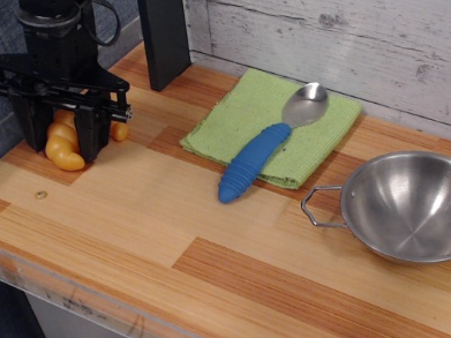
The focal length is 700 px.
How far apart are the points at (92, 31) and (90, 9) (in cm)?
1.7
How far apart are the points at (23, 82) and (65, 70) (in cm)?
4.3
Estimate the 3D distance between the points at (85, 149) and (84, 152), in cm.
0.4
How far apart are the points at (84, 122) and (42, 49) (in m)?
0.057
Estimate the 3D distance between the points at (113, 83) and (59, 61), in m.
0.037
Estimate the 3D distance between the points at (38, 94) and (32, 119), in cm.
2.1
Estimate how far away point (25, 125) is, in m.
0.507
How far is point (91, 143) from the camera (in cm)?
50.5
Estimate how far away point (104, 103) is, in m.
0.498
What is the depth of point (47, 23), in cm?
44.7
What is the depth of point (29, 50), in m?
0.468
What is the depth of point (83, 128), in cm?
49.7
